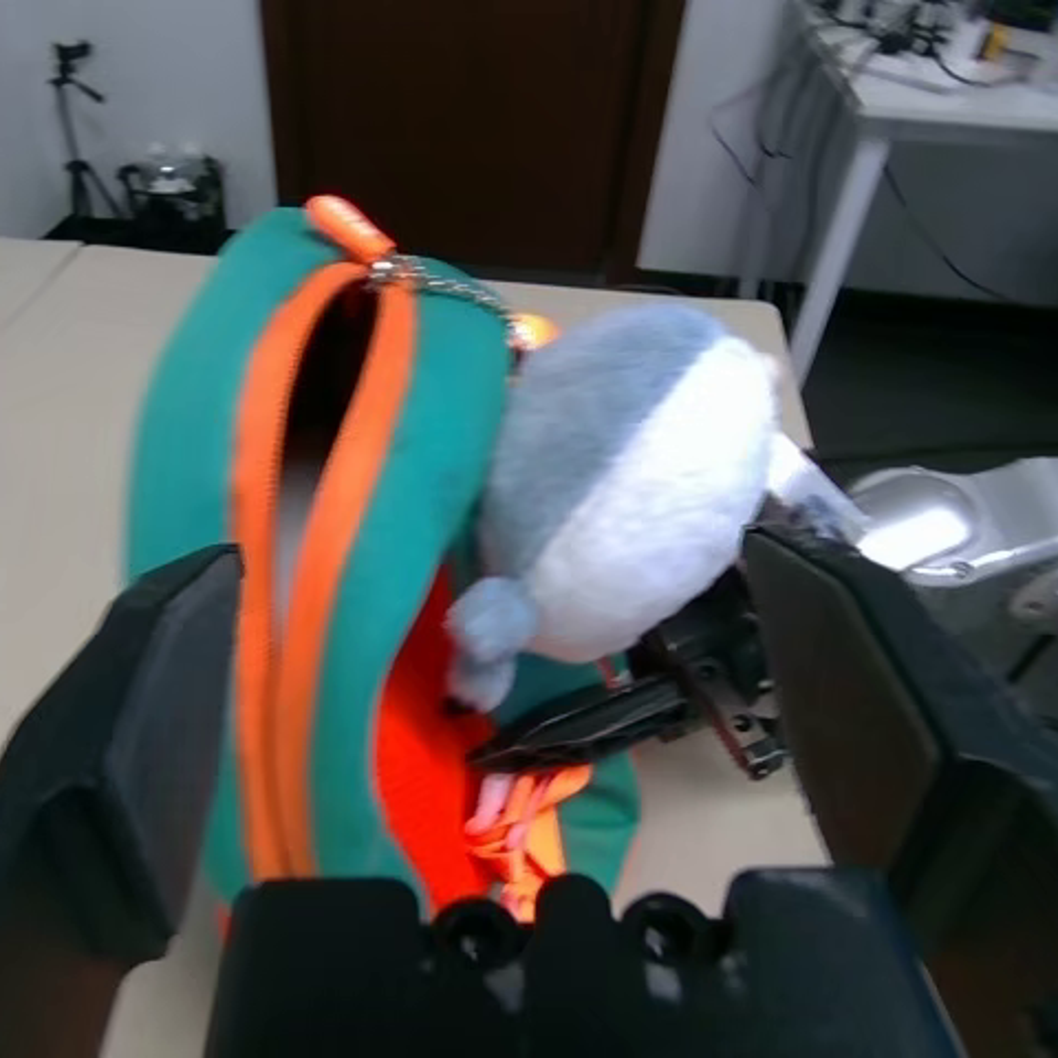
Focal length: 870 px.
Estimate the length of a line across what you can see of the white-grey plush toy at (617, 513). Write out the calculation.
Physical size ≈ 8.9 cm
Edges: (577, 661), (675, 306)
Size in pixels = √((675 - 577)² + (661 - 306)²) = 368 px
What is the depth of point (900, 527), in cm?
30.4
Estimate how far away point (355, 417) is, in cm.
20.0
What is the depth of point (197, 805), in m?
0.10
